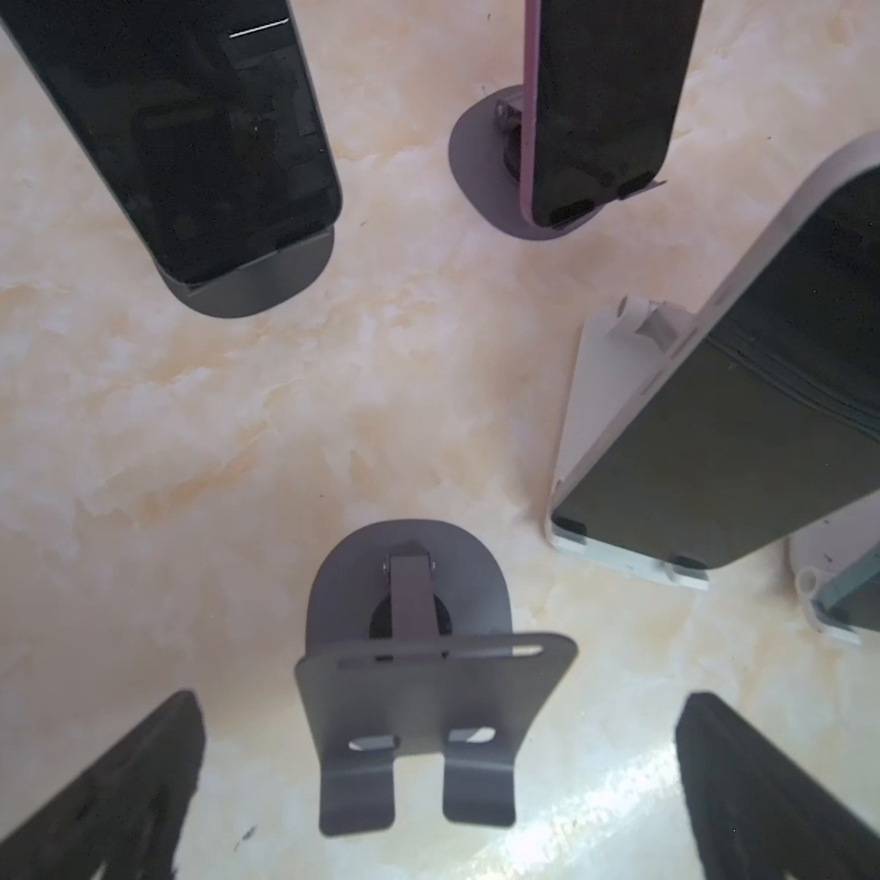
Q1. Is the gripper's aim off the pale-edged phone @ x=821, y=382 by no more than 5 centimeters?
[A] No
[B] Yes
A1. A

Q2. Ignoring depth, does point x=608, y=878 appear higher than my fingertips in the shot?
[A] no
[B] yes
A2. A

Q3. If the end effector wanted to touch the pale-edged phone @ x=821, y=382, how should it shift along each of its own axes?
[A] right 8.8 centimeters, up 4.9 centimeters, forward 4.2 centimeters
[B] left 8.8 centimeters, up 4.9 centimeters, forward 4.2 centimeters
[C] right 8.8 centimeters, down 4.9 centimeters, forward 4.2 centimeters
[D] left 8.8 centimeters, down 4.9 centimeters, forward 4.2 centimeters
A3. A

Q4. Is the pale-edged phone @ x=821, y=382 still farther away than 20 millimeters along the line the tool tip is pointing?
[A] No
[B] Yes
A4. B

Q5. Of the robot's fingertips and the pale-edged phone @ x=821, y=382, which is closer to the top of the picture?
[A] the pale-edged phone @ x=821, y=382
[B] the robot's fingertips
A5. A

